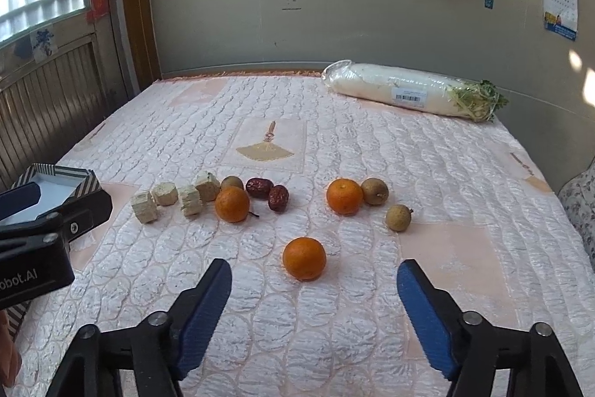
A person stands opposite the camera, facing it. Is 'reach left from the brown fruit at 374,189' the right advice for getting the beige chunk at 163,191?
1: yes
2: no
2
Which way should I push the orange at 345,195 to get it farther from the beige chunk: left or right, from the camera's view?
1: right
2: left
1
